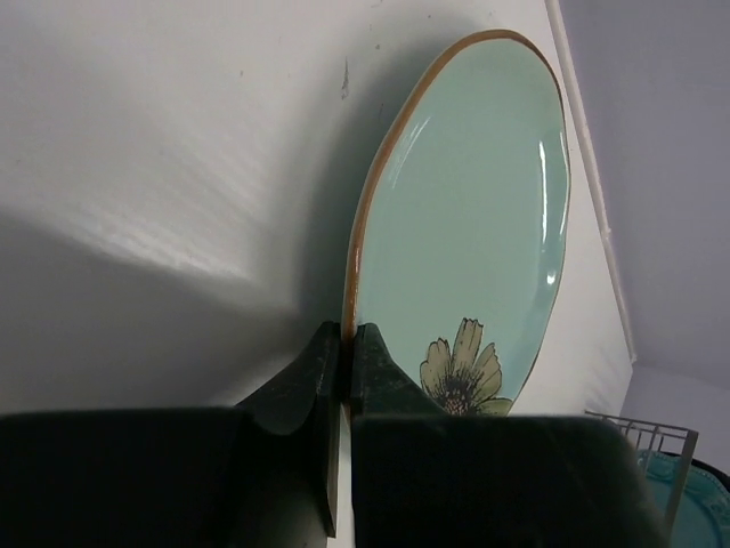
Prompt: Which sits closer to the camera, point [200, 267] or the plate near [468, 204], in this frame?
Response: Point [200, 267] is nearer.

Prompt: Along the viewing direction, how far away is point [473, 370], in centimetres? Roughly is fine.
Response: The depth is 23 centimetres.

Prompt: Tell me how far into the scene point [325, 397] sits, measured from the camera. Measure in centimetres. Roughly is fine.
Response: It's about 8 centimetres away.

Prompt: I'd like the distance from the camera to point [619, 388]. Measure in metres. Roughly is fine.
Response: It's about 0.74 metres away.

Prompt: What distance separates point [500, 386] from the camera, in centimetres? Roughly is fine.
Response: Depth: 25 centimetres.

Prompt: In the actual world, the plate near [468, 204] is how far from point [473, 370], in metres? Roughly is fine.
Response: It's about 0.09 metres.

